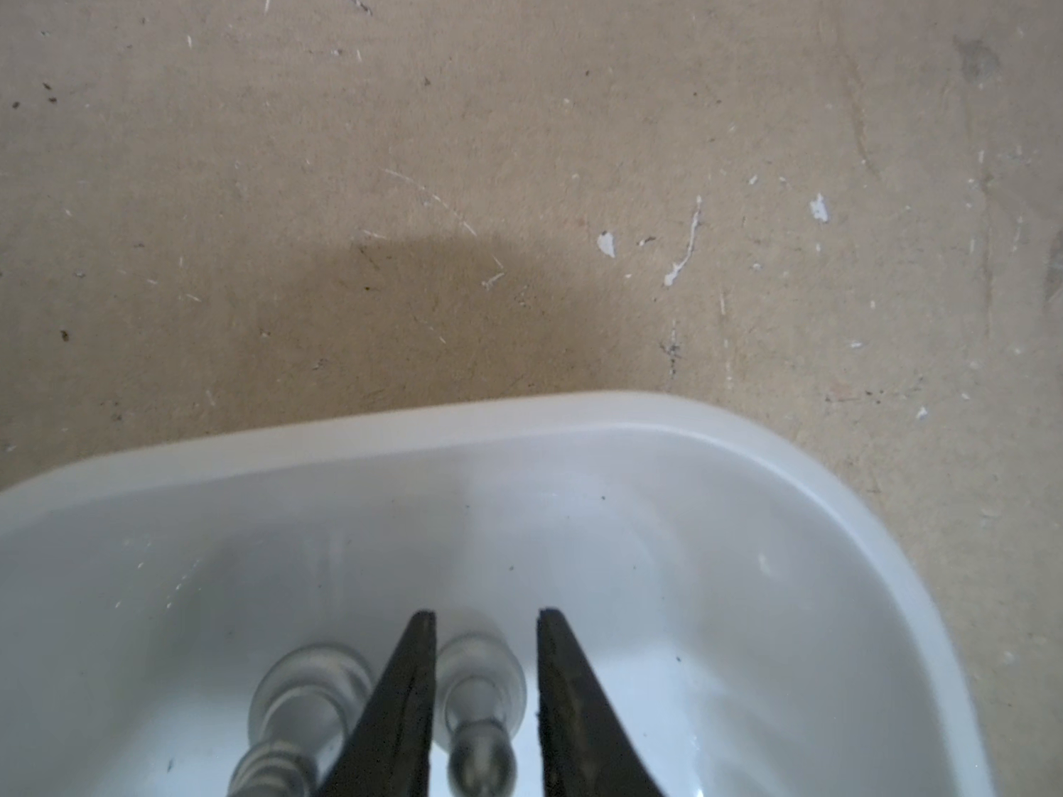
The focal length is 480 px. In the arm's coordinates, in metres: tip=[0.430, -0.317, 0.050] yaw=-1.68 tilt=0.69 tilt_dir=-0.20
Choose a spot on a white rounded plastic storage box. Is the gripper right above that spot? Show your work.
White rounded plastic storage box: at (153, 594)
Where the gripper would land: (483, 601)
Error right in the picture ≈ -0.079 m
Error up in the picture ≈ 0.004 m
Picture right, in the arm's axes = (cos(yaw), sin(yaw)) = (cos(-1.68), sin(-1.68)) = (-0.109, -0.994)
Picture up, in the arm's axes = (-sin(yaw), cos(yaw)) = (0.994, -0.109)
Move = error right × picture right + error up × picture up = -0.079 × (-0.109, -0.994) + 0.004 × (0.994, -0.109) = (0.013, 0.078) m
New position = tip + move = (0.430, -0.317) + (0.013, 0.078) = (0.443, -0.239) m
Distance to move = √(0.013² + 0.078²) = 0.079 m
Lined up (within 0.02 m)? 0.079 ≥ 0.02, so no
